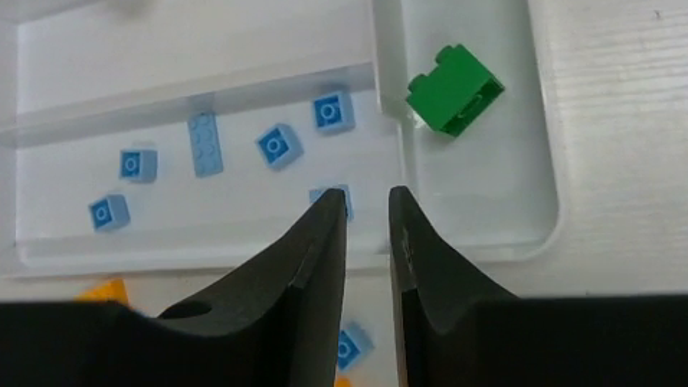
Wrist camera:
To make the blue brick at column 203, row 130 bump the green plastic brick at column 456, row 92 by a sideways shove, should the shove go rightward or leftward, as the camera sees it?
Rightward.

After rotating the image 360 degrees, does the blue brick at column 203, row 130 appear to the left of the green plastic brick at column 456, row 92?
Yes.

